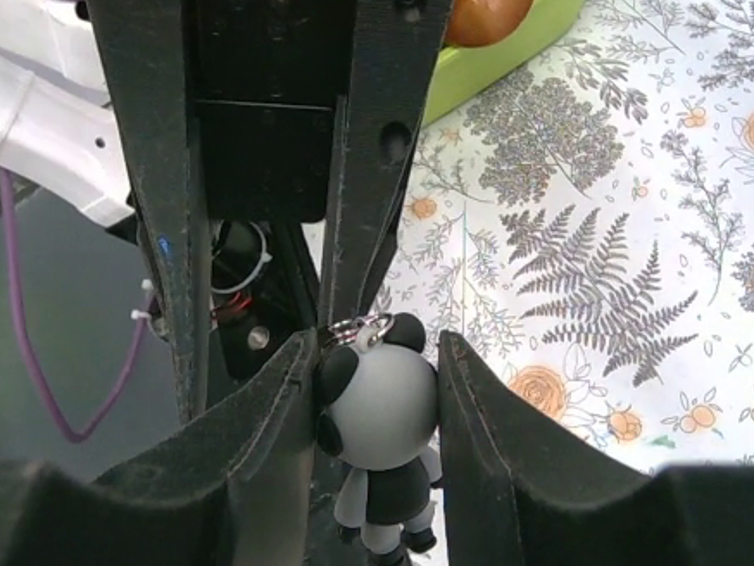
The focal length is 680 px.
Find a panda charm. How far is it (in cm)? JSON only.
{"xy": [375, 380], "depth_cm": 12.8}
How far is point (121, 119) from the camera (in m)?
0.159
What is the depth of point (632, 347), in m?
0.422
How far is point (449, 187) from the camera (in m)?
0.531
